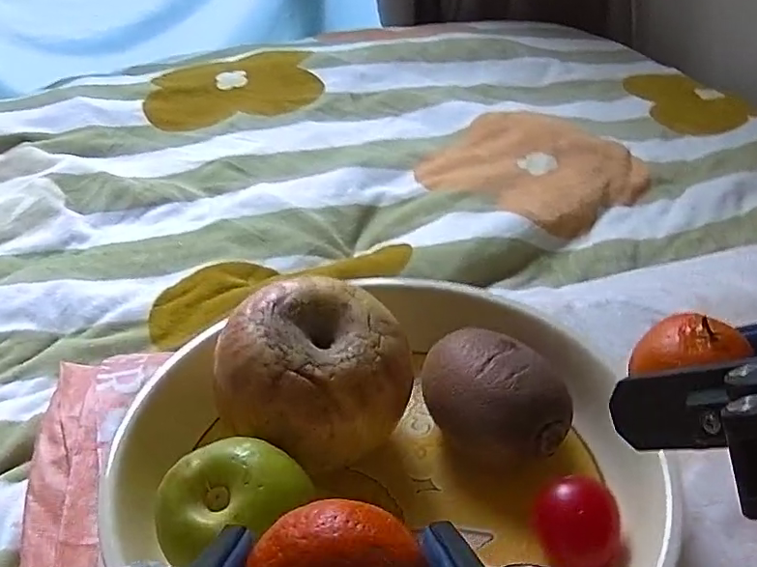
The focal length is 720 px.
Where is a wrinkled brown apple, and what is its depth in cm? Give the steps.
Position in the image: (313, 370)
Edges: (225, 322), (403, 415)
Size in the image = √((403 - 225)² + (415 - 322)²) = 201 px
Actual size ≈ 6.9 cm
Depth = focal length · actual size / size in the image = 720 · 6.9 / 201 = 24.7 cm
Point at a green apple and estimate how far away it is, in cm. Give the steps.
Position in the image: (231, 488)
Edges: (153, 521), (298, 464)
Size in the image = √((298 - 153)² + (521 - 464)²) = 156 px
Actual size ≈ 4.8 cm
Depth = focal length · actual size / size in the image = 720 · 4.8 / 156 = 22.2 cm
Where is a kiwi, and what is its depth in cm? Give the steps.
Position in the image: (497, 404)
Edges: (439, 429), (551, 364)
Size in the image = √((551 - 439)² + (429 - 364)²) = 129 px
Actual size ≈ 4.9 cm
Depth = focal length · actual size / size in the image = 720 · 4.9 / 129 = 27.3 cm
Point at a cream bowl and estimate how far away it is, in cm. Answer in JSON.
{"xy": [644, 509], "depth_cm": 22.9}
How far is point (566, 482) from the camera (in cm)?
23.3
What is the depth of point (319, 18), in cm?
143.4
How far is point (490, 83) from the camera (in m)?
1.00
